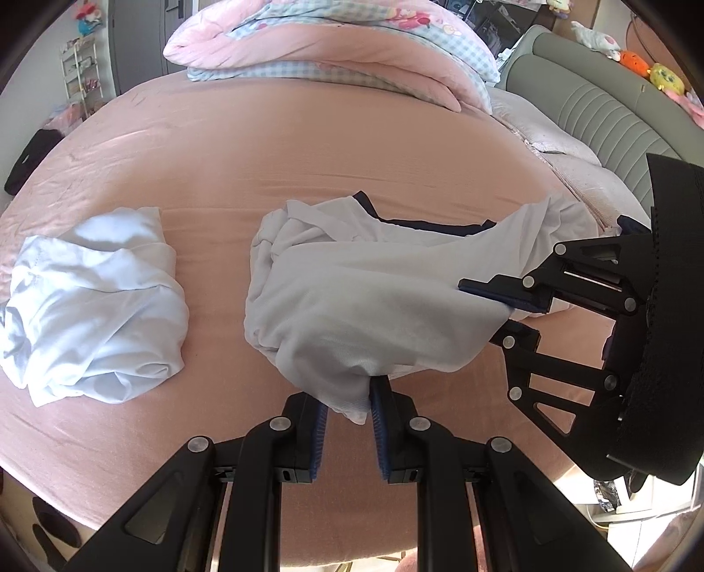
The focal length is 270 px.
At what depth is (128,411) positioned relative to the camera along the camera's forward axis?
0.417ft

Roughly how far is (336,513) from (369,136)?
1.509ft

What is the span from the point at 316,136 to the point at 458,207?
0.749 feet

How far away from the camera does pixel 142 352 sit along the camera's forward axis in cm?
12.1

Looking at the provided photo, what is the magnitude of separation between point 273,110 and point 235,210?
0.313 meters

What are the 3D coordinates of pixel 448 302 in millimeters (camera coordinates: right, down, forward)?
(45, 1, 115)

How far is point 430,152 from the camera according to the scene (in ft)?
1.222

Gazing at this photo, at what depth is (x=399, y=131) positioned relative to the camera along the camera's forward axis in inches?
15.82

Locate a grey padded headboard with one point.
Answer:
(607, 115)

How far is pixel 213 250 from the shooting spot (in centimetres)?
21.0

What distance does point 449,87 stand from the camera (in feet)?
1.711

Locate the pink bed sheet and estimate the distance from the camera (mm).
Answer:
(308, 150), 321 mm

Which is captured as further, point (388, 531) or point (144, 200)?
point (144, 200)

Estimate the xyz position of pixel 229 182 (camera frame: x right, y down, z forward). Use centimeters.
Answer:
(-13.4, -13.3, 26.5)

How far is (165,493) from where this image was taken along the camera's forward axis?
4.2 centimetres

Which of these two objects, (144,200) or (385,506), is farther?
(144,200)

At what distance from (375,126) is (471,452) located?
485mm

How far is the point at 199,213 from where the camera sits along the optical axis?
0.763 feet

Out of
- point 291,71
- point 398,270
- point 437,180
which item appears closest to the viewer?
point 398,270
